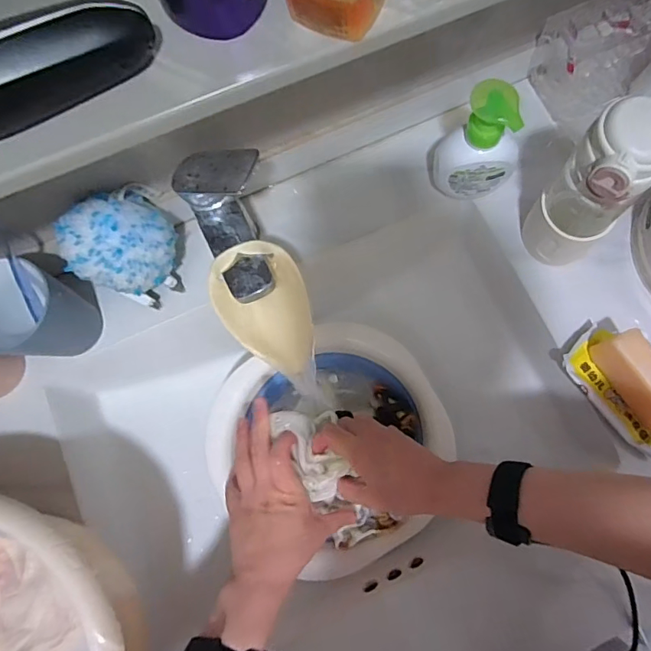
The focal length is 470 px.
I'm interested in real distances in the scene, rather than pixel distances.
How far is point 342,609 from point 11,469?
0.383 meters

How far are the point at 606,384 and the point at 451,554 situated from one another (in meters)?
0.247

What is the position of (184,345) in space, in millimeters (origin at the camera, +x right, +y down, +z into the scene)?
(-192, 28, 696)

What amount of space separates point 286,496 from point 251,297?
0.190 metres

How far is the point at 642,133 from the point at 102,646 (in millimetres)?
555

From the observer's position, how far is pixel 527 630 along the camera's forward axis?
451 mm

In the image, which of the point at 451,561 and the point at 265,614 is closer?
the point at 265,614

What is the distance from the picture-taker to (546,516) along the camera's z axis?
33.9 centimetres

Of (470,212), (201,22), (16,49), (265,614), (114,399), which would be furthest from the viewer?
(114,399)

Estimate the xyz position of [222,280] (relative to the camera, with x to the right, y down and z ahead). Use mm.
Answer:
(-91, -42, 451)

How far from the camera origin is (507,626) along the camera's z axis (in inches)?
17.94

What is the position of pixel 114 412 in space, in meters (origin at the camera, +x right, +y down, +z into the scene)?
(-0.263, 0.111, 0.645)

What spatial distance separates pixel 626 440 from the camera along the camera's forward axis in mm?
456

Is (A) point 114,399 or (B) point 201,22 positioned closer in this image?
(B) point 201,22

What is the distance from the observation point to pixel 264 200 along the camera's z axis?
1.923 ft

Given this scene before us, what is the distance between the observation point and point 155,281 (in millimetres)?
527

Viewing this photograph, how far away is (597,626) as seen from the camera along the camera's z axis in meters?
0.434

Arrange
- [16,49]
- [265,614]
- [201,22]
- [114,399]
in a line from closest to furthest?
1. [16,49]
2. [201,22]
3. [265,614]
4. [114,399]

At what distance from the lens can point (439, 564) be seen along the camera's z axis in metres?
0.489

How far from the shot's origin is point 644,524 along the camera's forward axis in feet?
0.936

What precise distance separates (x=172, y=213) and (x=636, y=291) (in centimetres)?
54.0

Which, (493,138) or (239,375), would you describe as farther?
(239,375)

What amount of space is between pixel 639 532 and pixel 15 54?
1.495 feet
